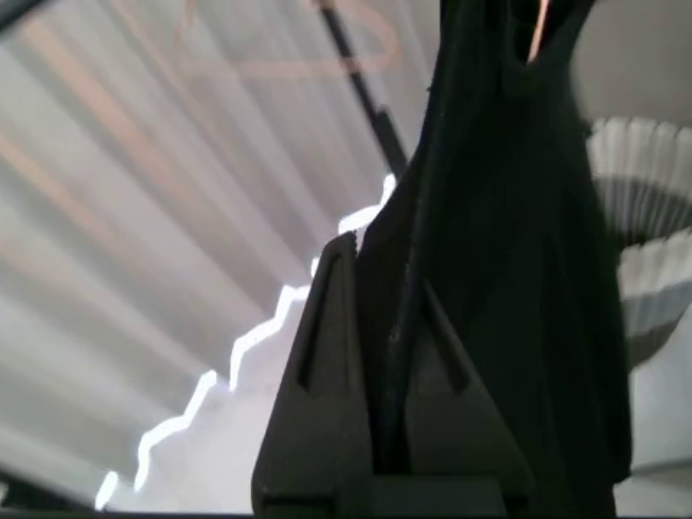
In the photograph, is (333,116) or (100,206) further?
(333,116)

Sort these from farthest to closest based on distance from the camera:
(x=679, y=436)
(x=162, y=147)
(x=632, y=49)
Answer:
(x=632, y=49) > (x=162, y=147) > (x=679, y=436)

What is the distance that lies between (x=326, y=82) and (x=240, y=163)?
14.34 inches

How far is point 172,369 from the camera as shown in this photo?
1.368m

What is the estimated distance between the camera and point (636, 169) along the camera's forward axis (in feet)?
3.082

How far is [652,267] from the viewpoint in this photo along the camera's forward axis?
732mm

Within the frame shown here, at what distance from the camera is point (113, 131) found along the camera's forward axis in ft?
3.311

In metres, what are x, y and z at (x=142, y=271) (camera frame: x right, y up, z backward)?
(-0.525, -0.033, -1.175)

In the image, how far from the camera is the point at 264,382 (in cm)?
138.6

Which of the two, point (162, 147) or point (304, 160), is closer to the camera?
point (162, 147)

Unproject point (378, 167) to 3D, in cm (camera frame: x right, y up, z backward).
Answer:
(11.5, 32.8, -170.4)

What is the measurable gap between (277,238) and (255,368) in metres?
0.413

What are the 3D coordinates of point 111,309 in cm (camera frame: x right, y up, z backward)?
(-58.8, -12.6, -113.9)

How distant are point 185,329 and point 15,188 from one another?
60.2 cm

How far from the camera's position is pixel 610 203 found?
1032 millimetres

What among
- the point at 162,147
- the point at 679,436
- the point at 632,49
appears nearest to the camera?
the point at 679,436

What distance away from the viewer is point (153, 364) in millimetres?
1313

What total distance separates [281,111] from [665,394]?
1.147 meters

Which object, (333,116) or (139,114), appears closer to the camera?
(139,114)

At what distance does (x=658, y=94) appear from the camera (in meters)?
1.398

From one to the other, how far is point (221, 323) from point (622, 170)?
1134mm

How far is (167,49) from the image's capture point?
1020 millimetres

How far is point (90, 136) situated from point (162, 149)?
0.173 m
